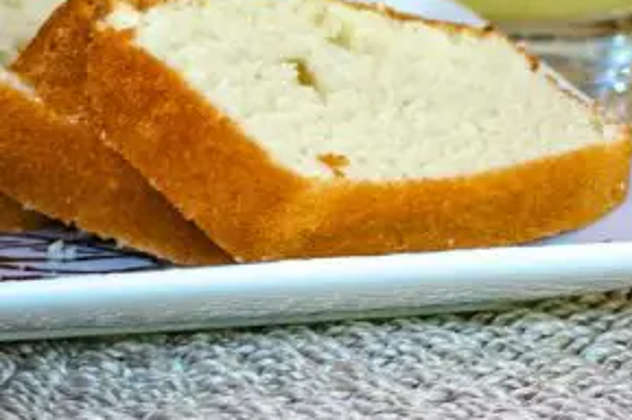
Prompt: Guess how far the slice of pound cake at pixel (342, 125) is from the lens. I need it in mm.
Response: 638

